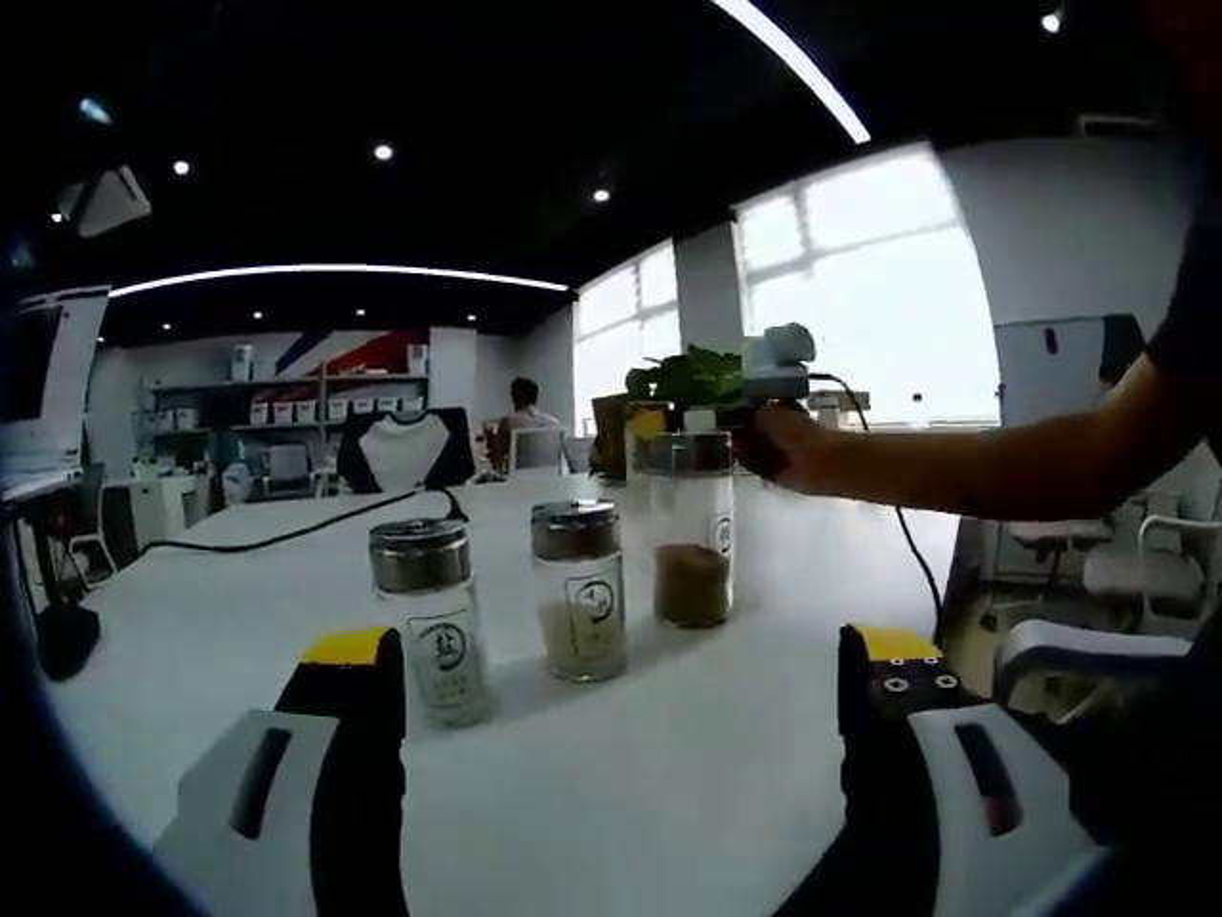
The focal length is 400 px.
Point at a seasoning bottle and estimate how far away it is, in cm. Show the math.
Location: (575, 533)
Edges: (536, 593), (624, 588)
Apparent size = sqrt((624 - 536)**2 + (593 - 588)**2) = 88 px
Physical size ~ 4.3 cm
Distance from the camera = focal length * physical size / apparent size = 400 * 4.3 / 88 = 19.5 cm
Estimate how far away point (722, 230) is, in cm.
274.3
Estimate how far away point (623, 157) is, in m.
2.358
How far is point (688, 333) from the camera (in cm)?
312.7
